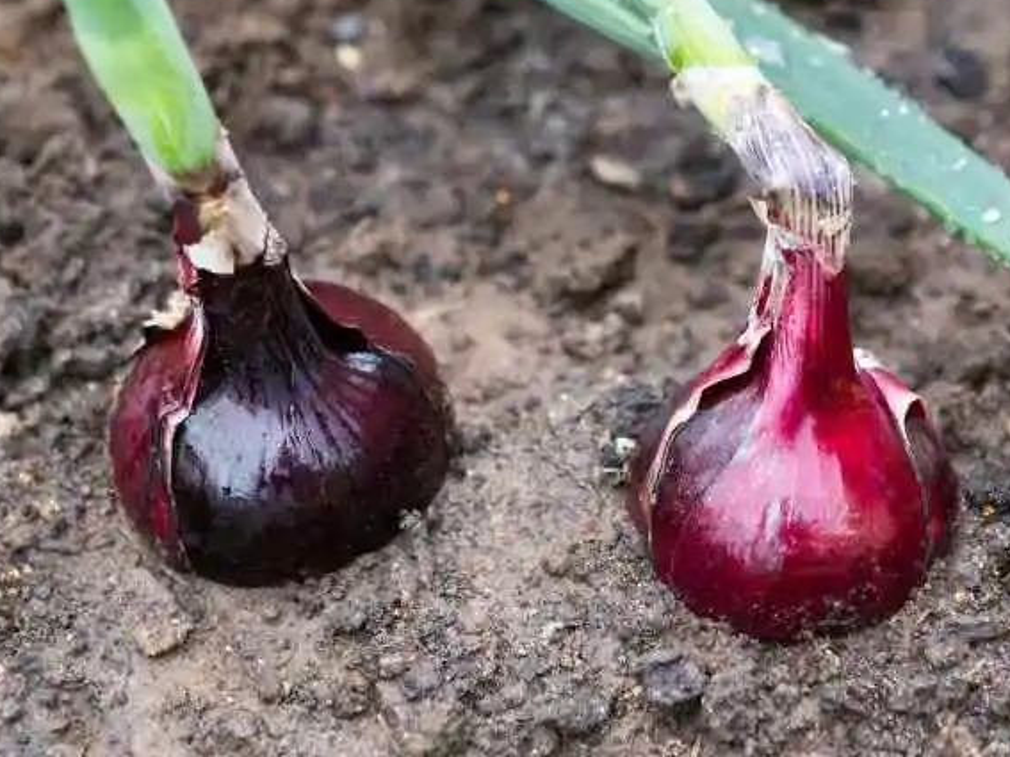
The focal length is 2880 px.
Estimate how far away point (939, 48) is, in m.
0.744
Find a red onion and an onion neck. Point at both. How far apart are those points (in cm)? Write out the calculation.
Red onion: pixel (275, 423), depth ≈ 57.7 cm
Onion neck: pixel (809, 330), depth ≈ 55.7 cm
Gap across the image ≈ 10.5 cm
Depth gap = 57.7 - 55.7 = 2.0 cm
Total distance = sqrt(gap across the image^2 + depth gap^2) = sqrt(10.5^2 + 2.0^2) = 10.7 cm
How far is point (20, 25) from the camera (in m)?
0.747
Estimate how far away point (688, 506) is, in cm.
57.0
